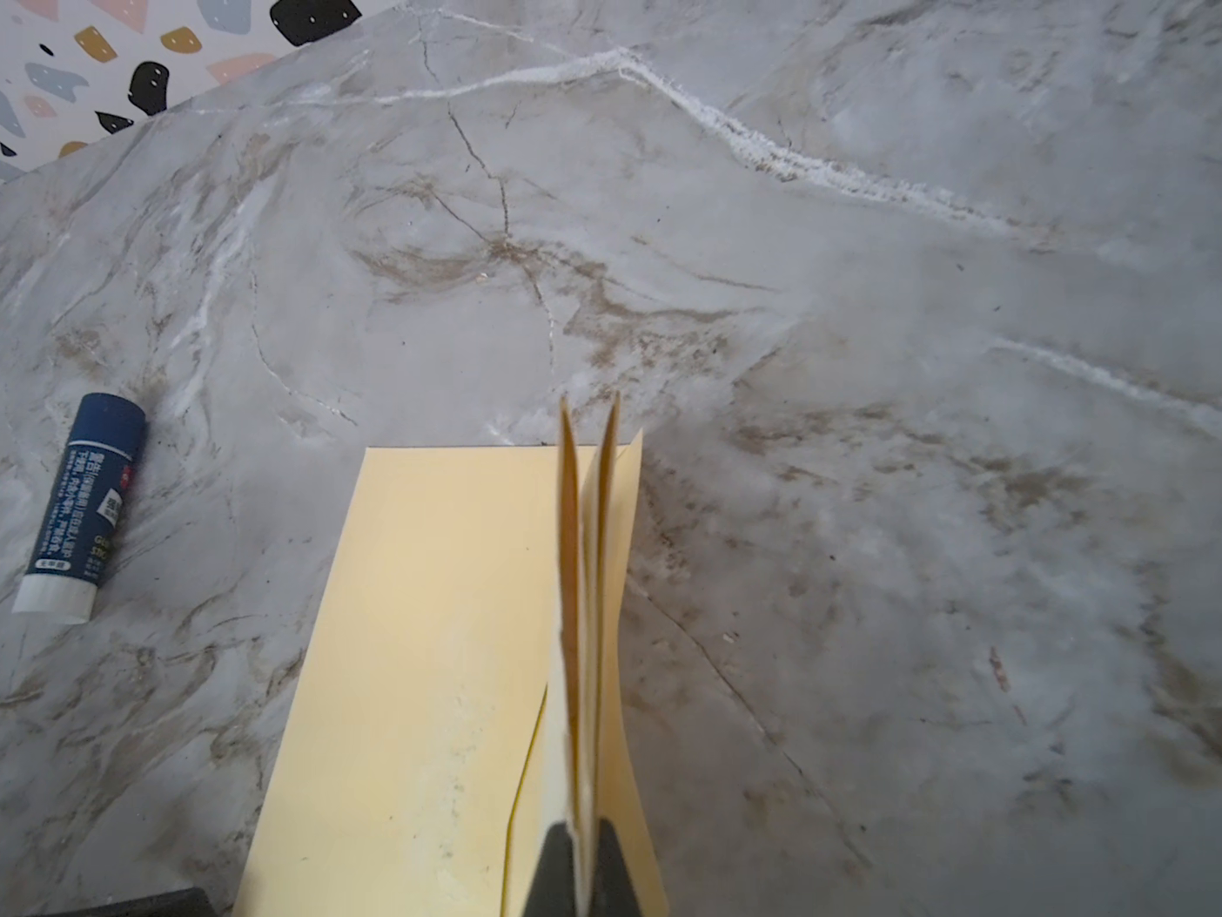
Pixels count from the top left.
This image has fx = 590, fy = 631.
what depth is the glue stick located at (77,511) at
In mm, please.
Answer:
Roughly 256 mm from the viewpoint.
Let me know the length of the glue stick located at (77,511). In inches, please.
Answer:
3.9 in end to end.
